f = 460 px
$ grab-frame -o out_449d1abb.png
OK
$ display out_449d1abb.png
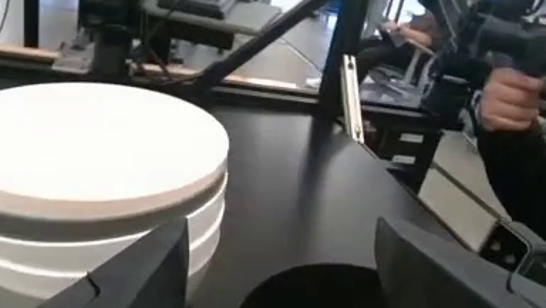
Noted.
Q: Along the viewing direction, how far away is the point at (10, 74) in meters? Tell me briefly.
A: Close to 0.635 metres.
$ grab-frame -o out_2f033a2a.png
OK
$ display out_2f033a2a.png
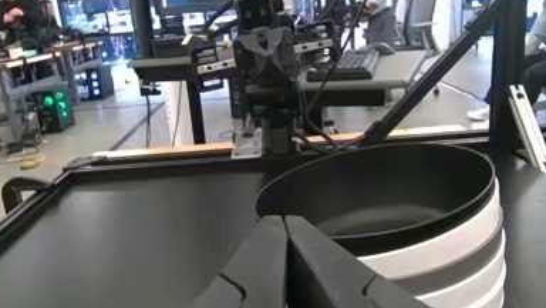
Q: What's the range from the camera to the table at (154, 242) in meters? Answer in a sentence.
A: The depth is 0.544 metres.
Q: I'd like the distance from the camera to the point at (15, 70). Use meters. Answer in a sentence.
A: Its depth is about 4.472 metres.
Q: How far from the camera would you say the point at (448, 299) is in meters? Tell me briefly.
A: About 0.257 metres.
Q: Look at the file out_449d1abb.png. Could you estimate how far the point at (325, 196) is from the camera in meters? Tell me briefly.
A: 0.523 metres or so.
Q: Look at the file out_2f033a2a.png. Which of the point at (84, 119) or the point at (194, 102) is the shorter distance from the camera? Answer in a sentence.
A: The point at (194, 102) is closer to the camera.
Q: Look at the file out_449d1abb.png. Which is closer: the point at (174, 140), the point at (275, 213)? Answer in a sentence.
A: That's the point at (174, 140).
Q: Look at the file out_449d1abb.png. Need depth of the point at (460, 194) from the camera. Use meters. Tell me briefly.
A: About 2.803 metres.
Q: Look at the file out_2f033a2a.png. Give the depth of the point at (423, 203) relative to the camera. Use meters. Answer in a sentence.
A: It's about 0.358 metres away.
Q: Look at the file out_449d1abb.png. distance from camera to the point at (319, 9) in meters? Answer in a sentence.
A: The point at (319, 9) sits about 0.728 metres away.
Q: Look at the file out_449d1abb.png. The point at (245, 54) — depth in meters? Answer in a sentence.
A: It's roughly 0.735 metres from the lens.
